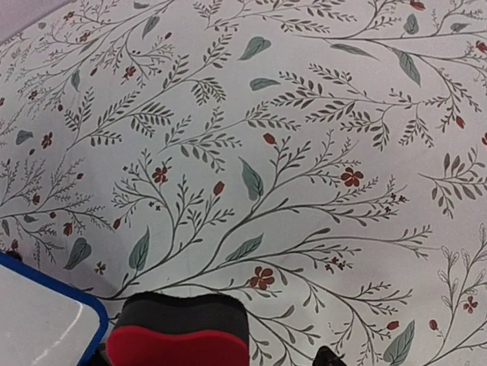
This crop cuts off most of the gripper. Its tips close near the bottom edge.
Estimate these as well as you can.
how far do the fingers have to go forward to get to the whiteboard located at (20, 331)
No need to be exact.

Roughly 4 cm ahead of the tips.

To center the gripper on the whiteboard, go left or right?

left

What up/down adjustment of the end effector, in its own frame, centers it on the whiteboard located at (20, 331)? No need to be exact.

Shift 5 cm down.

